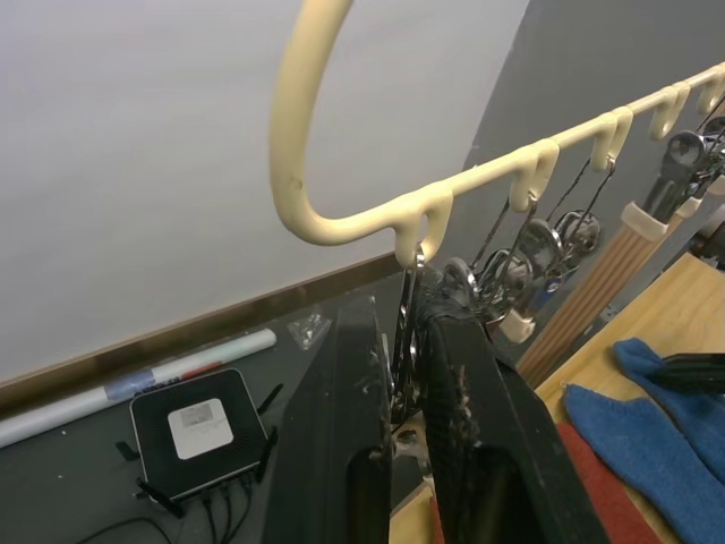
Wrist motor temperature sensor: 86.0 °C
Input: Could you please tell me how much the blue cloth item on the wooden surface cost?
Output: Sorry, the price of the blue cloth item can't be told from a photo.
Input: If you measured from the camera, would the spot at (579, 408) or the spot at (40, 28) be closer?
Output: spot at (579, 408)
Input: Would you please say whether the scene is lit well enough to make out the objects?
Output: Yes, it's lit well enough
Input: Which object, the spot at (104, 27) or the spot at (293, 56), has more distance to the camera?
Output: spot at (104, 27)
Input: At what distance from the camera does the spot at (77, 24) appear? [inches] Leave out the unit.
Output: 20.6
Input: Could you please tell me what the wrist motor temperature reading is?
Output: 86.0 °C
Input: distance from camera to the silver clip @ (410, 340)? [inches] Leave out the unit.
Output: 3.4
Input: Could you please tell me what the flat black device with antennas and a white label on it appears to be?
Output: A wireless router
